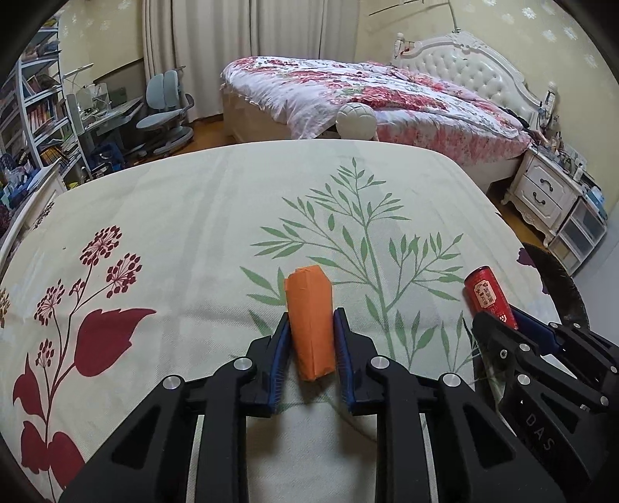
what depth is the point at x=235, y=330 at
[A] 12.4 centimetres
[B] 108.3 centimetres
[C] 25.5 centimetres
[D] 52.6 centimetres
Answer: A
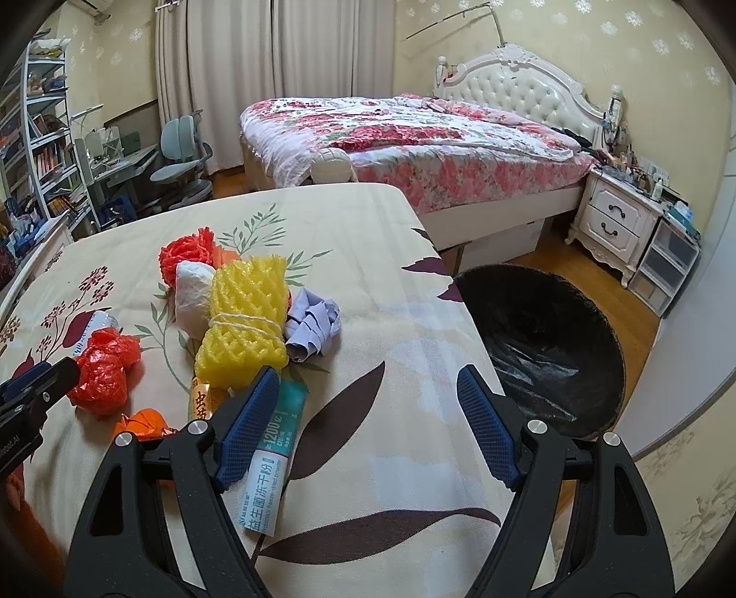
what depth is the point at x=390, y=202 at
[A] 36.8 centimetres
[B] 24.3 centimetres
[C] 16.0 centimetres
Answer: A
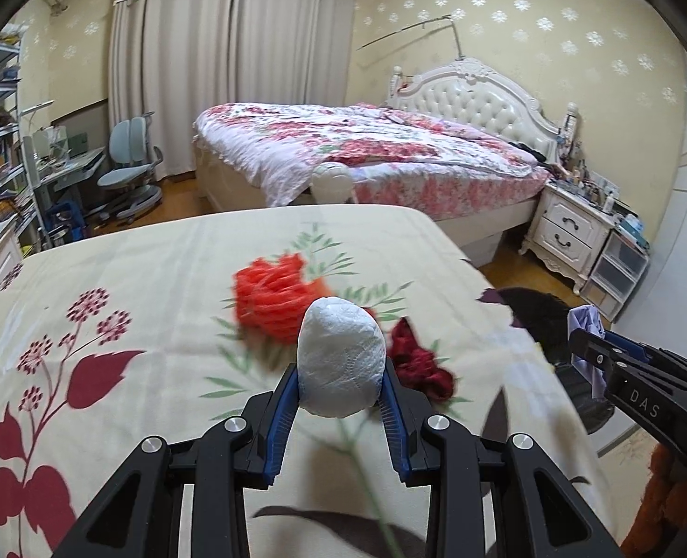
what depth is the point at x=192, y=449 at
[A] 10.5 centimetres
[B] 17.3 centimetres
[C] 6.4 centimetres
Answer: C
